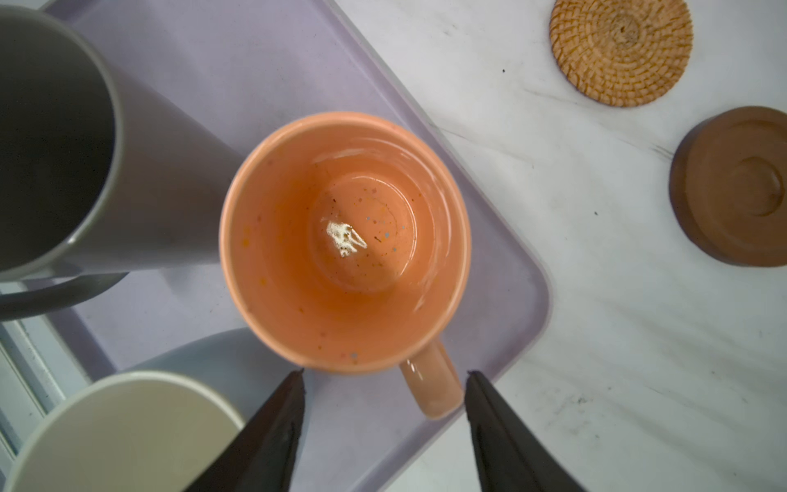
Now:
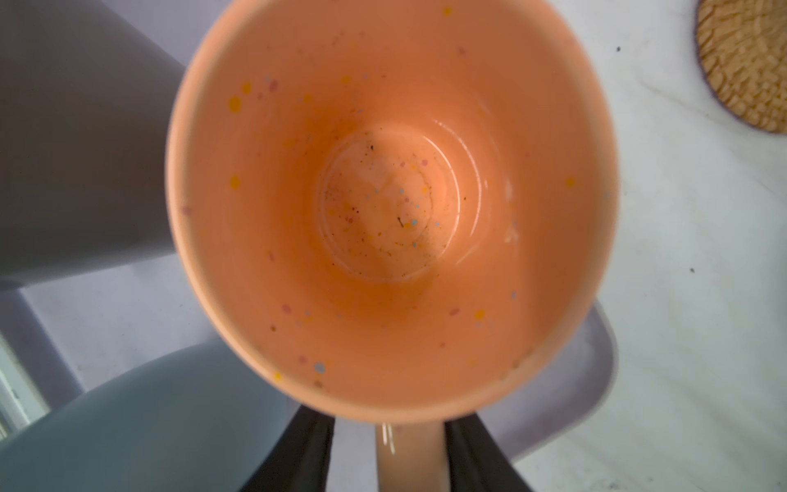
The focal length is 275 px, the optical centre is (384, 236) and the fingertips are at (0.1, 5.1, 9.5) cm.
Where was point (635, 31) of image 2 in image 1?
[512, 57]
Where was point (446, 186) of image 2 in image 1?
[396, 198]
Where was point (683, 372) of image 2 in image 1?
[610, 293]
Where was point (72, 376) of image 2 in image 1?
[107, 357]
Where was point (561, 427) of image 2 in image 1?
[520, 351]
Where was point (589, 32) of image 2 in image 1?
[480, 64]
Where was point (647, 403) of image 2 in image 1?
[588, 323]
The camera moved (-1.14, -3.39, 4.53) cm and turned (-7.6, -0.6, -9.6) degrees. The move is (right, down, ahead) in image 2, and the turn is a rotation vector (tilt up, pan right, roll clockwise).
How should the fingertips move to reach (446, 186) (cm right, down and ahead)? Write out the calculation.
Same point in image 1: (396, 198)
Lens distortion: small
Without the rotation = (396, 198) rotated by (7.6, 0.6, 9.6) degrees = (409, 163)
Shift in x = 409 - 446 = -37 px
Pixels from centre = 409 - 384 = 25 px
Depth = (focal length · move right - pixels from centre · move ahead) / shift = (275 · (-1.14) - 25 · 4.53) / (-37) = (-313.5 - 113.25) / (-37) = -426.75 / (-37) = 11.5 cm
Right of the camera ≈ 2.6 cm
Down from the camera ≈ -1.9 cm
Offset = (right, down, depth) - fingertips = (2.6, -1.9, 11.5) - (0.1, 5.1, 9.5) = (2.5, -7.0, 2.0) cm
Between the fingers? no
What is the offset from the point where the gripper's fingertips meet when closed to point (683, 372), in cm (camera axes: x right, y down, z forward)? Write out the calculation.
Same point in image 1: (610, 293)
Lens distortion: small
Without the rotation = (610, 293) rotated by (7.6, 0.6, 9.6) degrees = (599, 292)
Shift in x = 599 - 683 = -84 px
Pixels from centre = 599 - 384 = 215 px
Depth = (focal length · move right - pixels from centre · move ahead) / shift = (275 · (-1.14) - 215 · 4.53) / (-84) = (-313.5 - 973.95) / (-84) = -1287.45 / (-84) = 15.3 cm
Right of the camera ≈ 16.7 cm
Down from the camera ≈ 7.2 cm
Offset = (right, down, depth) - fingertips = (16.7, 7.2, 15.3) - (0.1, 5.1, 9.5) = (16.6, 2.1, 5.8) cm
Between the fingers? no
